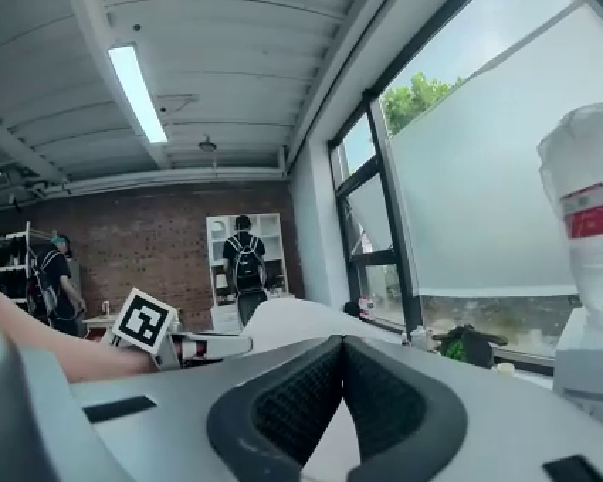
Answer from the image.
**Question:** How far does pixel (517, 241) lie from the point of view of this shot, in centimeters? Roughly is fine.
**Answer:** 74 cm

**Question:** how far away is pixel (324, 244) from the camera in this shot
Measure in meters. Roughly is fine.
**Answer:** 2.41 m

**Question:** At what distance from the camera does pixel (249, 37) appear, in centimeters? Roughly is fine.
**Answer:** 136 cm

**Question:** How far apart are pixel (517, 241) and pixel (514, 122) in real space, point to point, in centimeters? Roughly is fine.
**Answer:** 61 cm

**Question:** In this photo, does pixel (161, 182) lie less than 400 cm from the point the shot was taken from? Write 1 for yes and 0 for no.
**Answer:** 1

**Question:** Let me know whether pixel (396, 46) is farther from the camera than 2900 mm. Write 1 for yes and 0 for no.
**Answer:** 0

